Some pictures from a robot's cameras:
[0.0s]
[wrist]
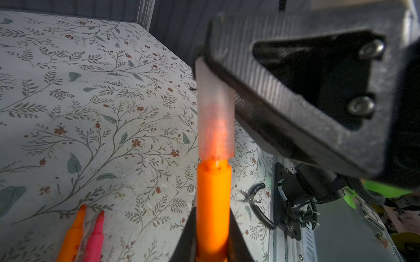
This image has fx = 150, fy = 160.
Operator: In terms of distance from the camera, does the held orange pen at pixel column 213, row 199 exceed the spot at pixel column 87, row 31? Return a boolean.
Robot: False
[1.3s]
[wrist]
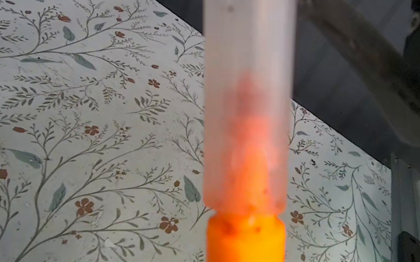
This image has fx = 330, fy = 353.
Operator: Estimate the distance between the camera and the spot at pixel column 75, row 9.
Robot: Around 51.2 centimetres.
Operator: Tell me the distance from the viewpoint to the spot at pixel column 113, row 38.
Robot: Around 50.1 centimetres.
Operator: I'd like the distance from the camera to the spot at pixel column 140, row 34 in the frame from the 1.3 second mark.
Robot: Around 54.2 centimetres.
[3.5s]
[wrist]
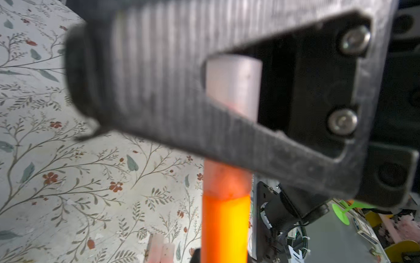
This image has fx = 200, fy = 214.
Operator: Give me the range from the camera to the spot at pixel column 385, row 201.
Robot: Around 6.2 centimetres.
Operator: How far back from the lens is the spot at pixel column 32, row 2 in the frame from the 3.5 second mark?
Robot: Around 50.8 centimetres.
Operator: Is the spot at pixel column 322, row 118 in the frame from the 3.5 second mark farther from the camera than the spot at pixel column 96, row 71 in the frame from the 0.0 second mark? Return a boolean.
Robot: False
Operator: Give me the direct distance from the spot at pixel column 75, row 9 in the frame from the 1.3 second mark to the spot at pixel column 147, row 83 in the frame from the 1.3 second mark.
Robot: Around 16.3 centimetres.
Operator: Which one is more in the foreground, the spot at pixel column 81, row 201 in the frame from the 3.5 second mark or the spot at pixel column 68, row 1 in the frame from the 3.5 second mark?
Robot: The spot at pixel column 81, row 201 in the frame from the 3.5 second mark.
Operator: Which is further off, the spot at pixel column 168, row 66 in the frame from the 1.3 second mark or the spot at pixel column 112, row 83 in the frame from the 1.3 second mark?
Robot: The spot at pixel column 168, row 66 in the frame from the 1.3 second mark.
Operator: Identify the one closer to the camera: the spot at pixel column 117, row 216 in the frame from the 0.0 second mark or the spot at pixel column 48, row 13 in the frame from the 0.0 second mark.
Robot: The spot at pixel column 117, row 216 in the frame from the 0.0 second mark.
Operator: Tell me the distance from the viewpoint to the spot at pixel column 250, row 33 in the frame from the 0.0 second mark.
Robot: Around 5.0 centimetres.
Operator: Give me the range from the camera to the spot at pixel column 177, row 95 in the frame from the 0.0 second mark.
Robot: Around 43.5 centimetres.
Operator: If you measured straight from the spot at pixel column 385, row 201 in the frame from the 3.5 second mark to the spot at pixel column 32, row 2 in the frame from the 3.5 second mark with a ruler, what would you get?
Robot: Around 71.0 centimetres.
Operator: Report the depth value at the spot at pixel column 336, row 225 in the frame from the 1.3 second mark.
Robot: Around 41.3 centimetres.
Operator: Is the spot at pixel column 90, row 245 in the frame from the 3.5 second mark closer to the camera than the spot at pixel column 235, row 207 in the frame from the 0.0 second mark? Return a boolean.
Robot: True
